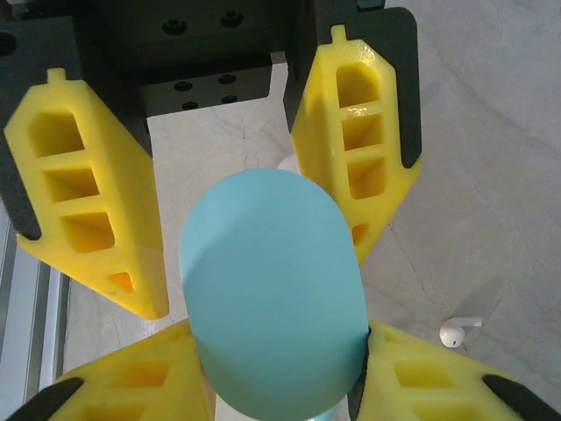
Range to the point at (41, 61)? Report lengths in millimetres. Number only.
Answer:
72
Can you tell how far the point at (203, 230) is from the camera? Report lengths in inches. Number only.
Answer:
3
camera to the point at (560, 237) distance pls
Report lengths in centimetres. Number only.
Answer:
26
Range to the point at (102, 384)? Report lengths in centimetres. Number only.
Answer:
6
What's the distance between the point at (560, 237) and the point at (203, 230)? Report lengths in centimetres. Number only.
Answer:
30
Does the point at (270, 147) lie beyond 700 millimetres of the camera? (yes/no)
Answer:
No.
